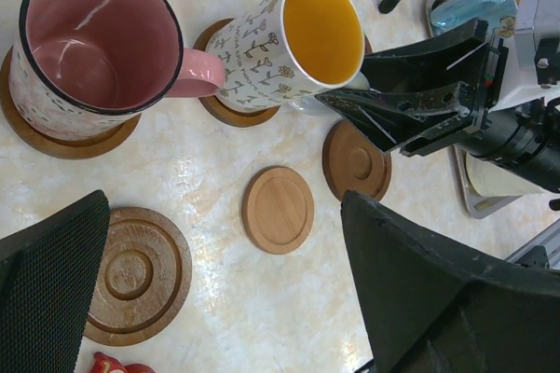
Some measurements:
Q1. Which side of the fingers is the pink ceramic mug at (101, 56) on, and how far over in centimetres?
A1. 9.9cm to the left

Q2. The pink ceramic mug at (101, 56) — how far ahead of the fingertips along the approach axis in centimetres?
A2. 18.2cm

Q3. would 10cm of forward travel leave the gripper short of the white flower-patterned mug at (288, 48)
A3. Yes

